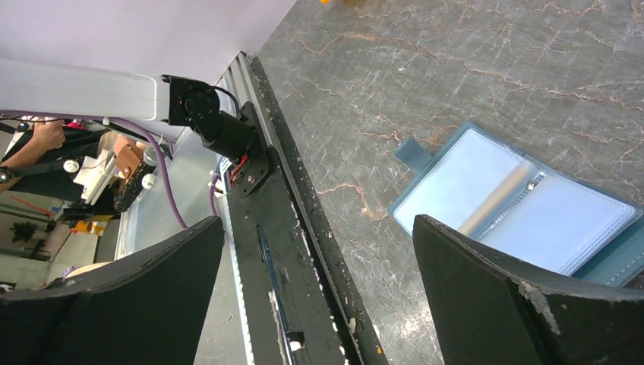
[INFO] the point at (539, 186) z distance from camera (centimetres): 21.0
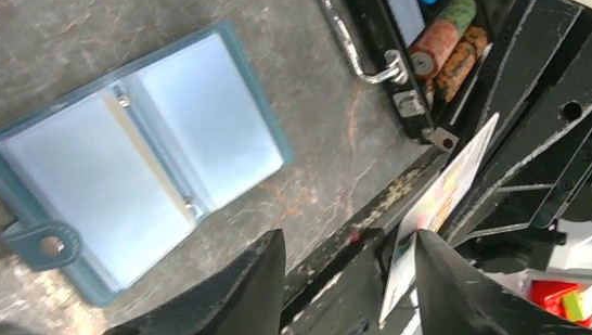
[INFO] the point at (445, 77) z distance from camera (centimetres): 50.7
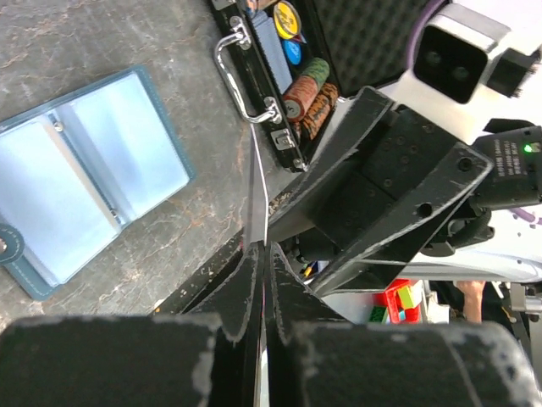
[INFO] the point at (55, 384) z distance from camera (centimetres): 3.0
